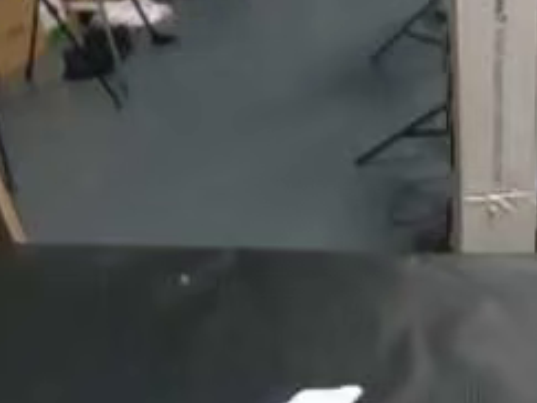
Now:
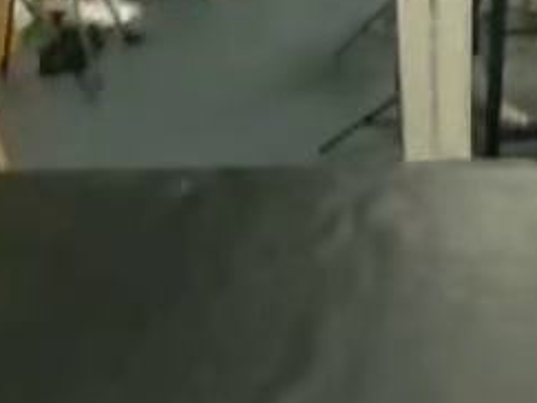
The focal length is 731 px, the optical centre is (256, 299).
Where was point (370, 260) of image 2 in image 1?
out of view
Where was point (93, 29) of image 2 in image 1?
[121, 31]
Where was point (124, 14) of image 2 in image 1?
[153, 15]
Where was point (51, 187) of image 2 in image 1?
[10, 279]
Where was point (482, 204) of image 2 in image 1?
out of view
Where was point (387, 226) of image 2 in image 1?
[487, 379]
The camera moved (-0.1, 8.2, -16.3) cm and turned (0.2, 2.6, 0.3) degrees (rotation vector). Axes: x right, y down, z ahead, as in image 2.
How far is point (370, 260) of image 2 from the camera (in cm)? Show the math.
In image 1: out of view, so can't triangulate
Depth ≈ 45.1 cm
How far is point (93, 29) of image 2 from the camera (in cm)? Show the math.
In image 1: (121, 31)
Lens distortion: small
Without the rotation = (121, 31) rotated by (-0.2, -2.6, -0.3) degrees = (85, 32)
Parallax in x = 85 - 93 = -8 px, too small to triangulate
Depth ≈ 434.4 cm
